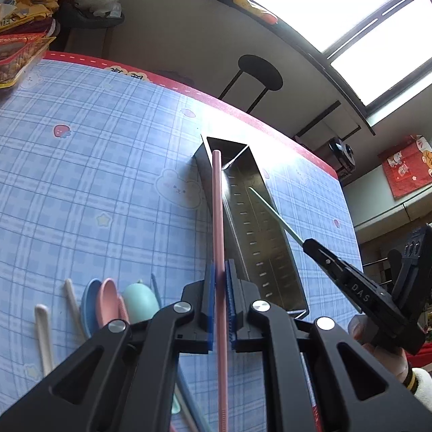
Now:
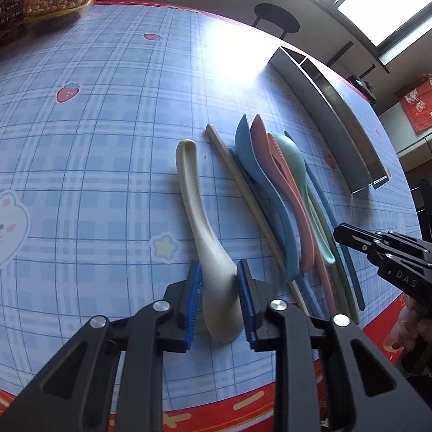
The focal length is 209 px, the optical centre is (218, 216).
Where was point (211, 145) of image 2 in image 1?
[67, 301]
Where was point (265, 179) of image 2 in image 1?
hidden
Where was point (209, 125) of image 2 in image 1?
[66, 281]
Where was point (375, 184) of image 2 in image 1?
hidden
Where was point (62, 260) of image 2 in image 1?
out of view
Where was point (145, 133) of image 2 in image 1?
[19, 281]
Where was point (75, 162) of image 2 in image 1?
out of view
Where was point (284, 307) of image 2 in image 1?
on the gripper
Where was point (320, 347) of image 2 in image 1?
on the gripper
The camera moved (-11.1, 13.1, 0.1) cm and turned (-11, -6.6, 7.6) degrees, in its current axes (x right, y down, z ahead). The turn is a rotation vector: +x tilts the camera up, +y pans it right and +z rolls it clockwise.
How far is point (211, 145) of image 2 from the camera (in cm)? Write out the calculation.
Match in image 1: (67, 301)
Lens distortion: too large to triangulate
Depth by eye ≈ 17.9 cm
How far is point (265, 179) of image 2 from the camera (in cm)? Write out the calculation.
Match in image 1: hidden, so can't triangulate
Depth by eye ≈ 15.9 cm
